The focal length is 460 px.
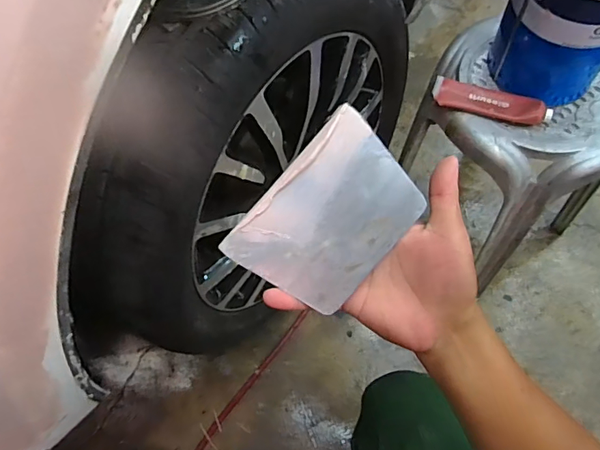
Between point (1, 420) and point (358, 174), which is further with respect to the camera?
point (1, 420)

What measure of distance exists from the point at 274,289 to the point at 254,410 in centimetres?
71.3

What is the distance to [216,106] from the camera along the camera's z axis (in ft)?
1.65

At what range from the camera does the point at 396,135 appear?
1295 millimetres

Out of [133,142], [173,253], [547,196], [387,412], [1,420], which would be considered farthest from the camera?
[547,196]

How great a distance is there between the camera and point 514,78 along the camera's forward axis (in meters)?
0.72

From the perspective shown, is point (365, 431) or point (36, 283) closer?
point (36, 283)

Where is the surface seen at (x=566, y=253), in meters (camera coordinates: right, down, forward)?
(0.634, 0.068, 1.048)

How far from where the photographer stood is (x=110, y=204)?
52.0 cm

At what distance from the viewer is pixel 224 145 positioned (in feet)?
1.83

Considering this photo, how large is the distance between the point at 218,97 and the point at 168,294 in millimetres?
259

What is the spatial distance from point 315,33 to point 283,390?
2.349 ft

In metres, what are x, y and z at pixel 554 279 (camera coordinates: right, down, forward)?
(0.594, 0.127, 1.027)

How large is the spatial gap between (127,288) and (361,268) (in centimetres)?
35.8

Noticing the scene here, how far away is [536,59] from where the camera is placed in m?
0.68

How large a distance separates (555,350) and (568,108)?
0.56 meters

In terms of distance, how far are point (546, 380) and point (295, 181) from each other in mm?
903

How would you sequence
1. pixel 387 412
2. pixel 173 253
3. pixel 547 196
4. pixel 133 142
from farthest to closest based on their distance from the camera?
pixel 547 196 > pixel 387 412 > pixel 173 253 > pixel 133 142

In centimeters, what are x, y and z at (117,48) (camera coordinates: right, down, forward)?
(-11.9, -11.6, 32.1)

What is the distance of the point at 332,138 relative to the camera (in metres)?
0.35

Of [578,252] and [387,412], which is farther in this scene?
[578,252]

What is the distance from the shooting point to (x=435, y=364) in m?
0.36

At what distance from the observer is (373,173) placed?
1.146 ft
